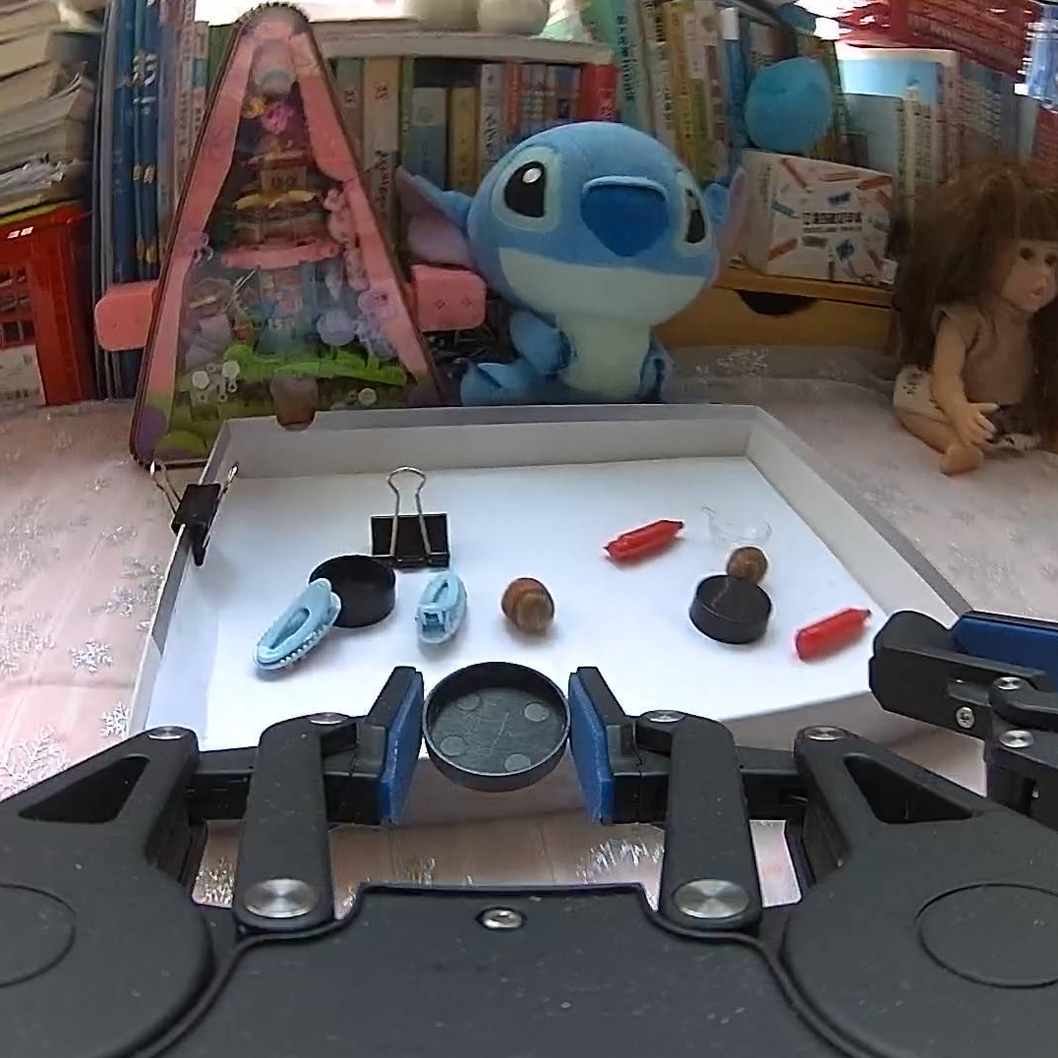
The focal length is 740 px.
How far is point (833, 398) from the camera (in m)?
0.51
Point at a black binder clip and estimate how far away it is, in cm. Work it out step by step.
Location: (398, 539)
Endpoints: (371, 520), (447, 516)
Apparent span = sqrt((447 - 371)^2 + (520 - 516)^2) = 76 px
Physical span ≈ 3.2 cm
Distance from the camera = focal length * physical span / apparent span = 740 * 3.2 / 76 = 31.2 cm
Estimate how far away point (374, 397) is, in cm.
39.4
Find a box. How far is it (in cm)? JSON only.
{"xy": [819, 219], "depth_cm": 49.8}
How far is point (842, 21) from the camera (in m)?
0.53
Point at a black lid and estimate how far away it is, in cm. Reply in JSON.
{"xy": [732, 610], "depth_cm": 27.7}
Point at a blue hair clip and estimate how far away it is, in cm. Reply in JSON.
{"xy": [300, 627], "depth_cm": 25.1}
